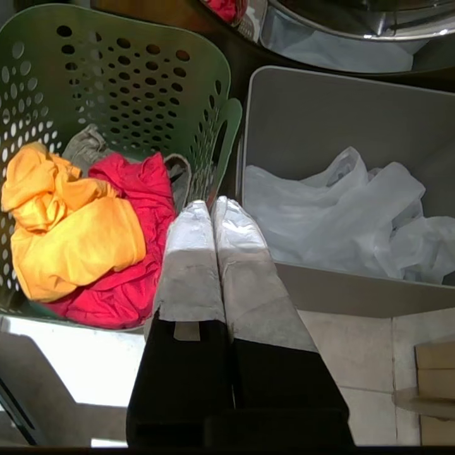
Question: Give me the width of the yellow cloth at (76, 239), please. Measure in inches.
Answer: 6.1 inches

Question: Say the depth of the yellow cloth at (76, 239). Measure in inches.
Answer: 21.2 inches

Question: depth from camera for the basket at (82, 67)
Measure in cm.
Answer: 58.1 centimetres

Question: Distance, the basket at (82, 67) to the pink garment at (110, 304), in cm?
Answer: 34.1 centimetres

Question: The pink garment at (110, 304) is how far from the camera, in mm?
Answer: 576 millimetres

